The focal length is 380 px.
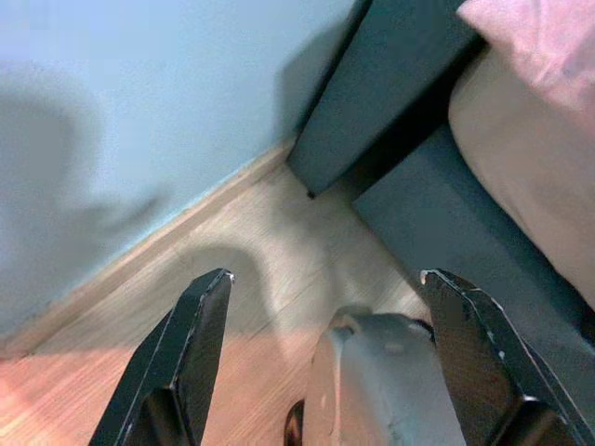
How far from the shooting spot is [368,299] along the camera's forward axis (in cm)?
62.5

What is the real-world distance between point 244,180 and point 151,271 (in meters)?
0.195

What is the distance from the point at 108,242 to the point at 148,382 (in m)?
0.407

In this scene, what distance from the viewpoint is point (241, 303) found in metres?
0.578

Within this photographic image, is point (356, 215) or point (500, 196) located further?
point (356, 215)

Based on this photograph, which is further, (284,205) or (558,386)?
(284,205)

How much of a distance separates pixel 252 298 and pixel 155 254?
159 millimetres

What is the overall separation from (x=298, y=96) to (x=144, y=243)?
28.7cm

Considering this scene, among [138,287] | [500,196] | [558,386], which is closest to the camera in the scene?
[558,386]

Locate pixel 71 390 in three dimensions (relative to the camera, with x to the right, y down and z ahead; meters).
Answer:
(-0.294, 0.219, 0.480)

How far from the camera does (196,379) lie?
0.079 meters

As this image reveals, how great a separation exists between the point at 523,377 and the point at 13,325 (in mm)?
544

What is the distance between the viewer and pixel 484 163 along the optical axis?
38.9 cm

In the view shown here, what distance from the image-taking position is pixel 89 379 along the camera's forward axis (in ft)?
1.603

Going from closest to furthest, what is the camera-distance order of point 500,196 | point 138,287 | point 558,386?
point 558,386 → point 500,196 → point 138,287

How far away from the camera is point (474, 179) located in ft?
1.363

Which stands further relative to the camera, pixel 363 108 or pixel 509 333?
pixel 363 108

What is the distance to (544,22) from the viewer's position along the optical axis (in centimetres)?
27.2

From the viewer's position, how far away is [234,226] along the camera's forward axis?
0.608m

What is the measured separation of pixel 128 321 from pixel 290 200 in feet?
1.011

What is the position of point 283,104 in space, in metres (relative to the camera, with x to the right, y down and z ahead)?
(-0.021, -0.141, 0.461)

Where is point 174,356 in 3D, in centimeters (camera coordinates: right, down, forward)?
(-2.4, 2.6, 7.3)

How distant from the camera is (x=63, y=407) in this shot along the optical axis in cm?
47.3
